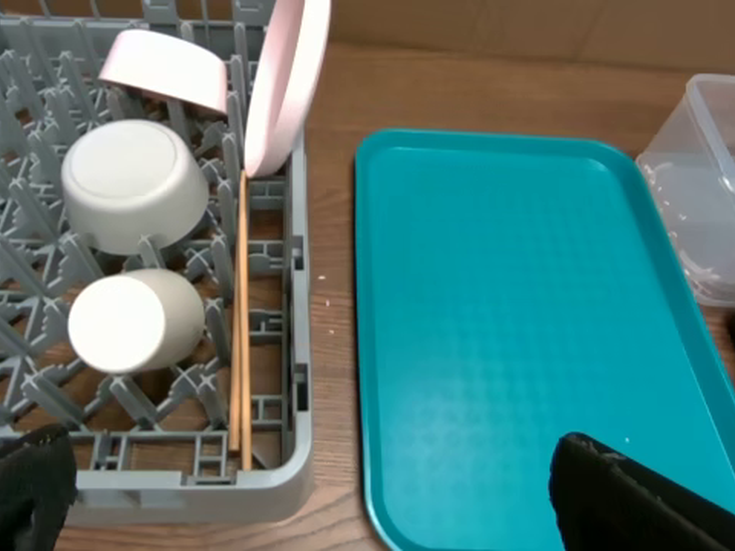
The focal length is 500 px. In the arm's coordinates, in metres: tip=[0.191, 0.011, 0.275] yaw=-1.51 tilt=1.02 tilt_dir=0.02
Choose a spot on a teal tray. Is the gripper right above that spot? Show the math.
Teal tray: at (533, 335)
Spot straight below the gripper: below the picture
Offset right in the picture: about 0.210 m
Offset up in the picture: about 0.167 m
Picture right, in the arm's axes = (cos(yaw), sin(yaw)) = (cos(-1.51), sin(-1.51)) = (0.061, -0.998)
Picture up, in the arm's axes = (-sin(yaw), cos(yaw)) = (0.998, 0.061)
Move = offset right * picture right + offset up * picture up = 0.210 * (0.061, -0.998) + 0.167 * (0.998, 0.061) = (0.179, -0.199) m
Goal = tip + move = (0.191, 0.011) + (0.179, -0.199) = (0.370, -0.188) m
Length of the move = sqrt(0.179^2 + (-0.199)^2) = 0.268 m
Lined up (within 0.02 m)? 0.268 >= 0.02, so no
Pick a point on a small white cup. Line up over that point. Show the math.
Small white cup: at (138, 308)
Spot straight below the gripper: below the picture
Offset right in the picture: about -0.092 m
Offset up in the picture: about 0.117 m
Picture right, in the arm's axes = (cos(yaw), sin(yaw)) = (cos(-1.51), sin(-1.51)) = (0.061, -0.998)
Picture up, in the arm's axes = (-sin(yaw), cos(yaw)) = (0.998, 0.061)
Move = offset right * picture right + offset up * picture up = -0.092 * (0.061, -0.998) + 0.117 * (0.998, 0.061) = (0.111, 0.099) m
Goal = tip + move = (0.191, 0.011) + (0.111, 0.099) = (0.302, 0.110) m
Length of the move = sqrt(0.111^2 + 0.099^2) = 0.149 m
Lined up to begin with (within 0.02 m)? 0.149 >= 0.02, so no
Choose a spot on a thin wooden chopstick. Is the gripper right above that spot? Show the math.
Thin wooden chopstick: at (244, 192)
Spot straight below the gripper: below the picture
Offset right in the picture: about -0.046 m
Offset up in the picture: about 0.268 m
Picture right, in the arm's axes = (cos(yaw), sin(yaw)) = (cos(-1.51), sin(-1.51)) = (0.061, -0.998)
Picture up, in the arm's axes = (-sin(yaw), cos(yaw)) = (0.998, 0.061)
Move = offset right * picture right + offset up * picture up = -0.046 * (0.061, -0.998) + 0.268 * (0.998, 0.061) = (0.265, 0.062) m
Goal = tip + move = (0.191, 0.011) + (0.265, 0.062) = (0.456, 0.073) m
Length of the move = sqrt(0.265^2 + 0.062^2) = 0.272 m
Lined up (within 0.02 m)? 0.272 >= 0.02, so no
